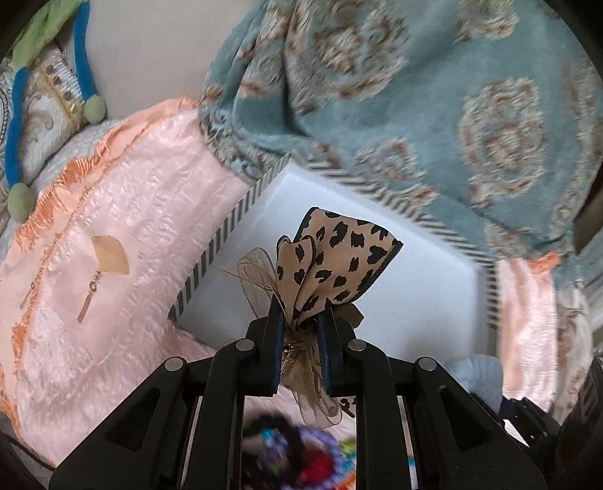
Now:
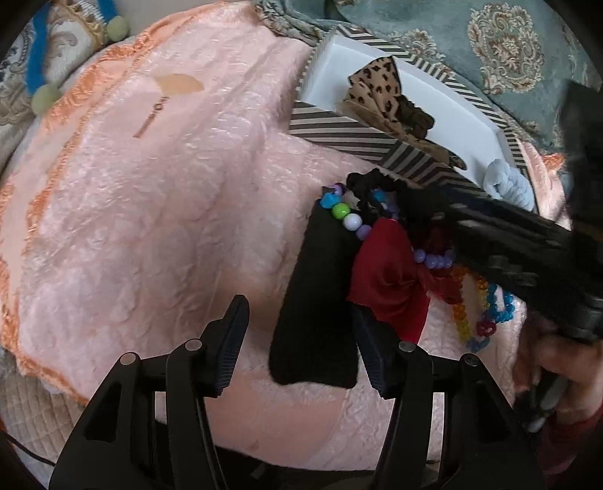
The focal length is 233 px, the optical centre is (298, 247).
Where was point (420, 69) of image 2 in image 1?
[388, 206]
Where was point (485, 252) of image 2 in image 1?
moved
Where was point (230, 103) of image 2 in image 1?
[134, 332]
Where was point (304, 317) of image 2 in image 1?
out of view
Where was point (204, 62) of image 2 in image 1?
[135, 222]
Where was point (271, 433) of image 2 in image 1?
out of view
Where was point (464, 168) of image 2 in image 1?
hidden
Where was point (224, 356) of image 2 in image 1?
on the gripper
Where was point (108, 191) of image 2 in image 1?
[65, 373]
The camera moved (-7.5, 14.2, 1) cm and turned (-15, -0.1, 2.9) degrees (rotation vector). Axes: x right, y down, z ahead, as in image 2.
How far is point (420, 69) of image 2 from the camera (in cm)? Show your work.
In image 1: (388, 206)
Lens distortion: too large to triangulate
Depth by eye ~ 22.9 cm
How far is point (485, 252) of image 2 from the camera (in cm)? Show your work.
In image 1: it moved, so can't triangulate
Depth by eye ~ 6.8 cm
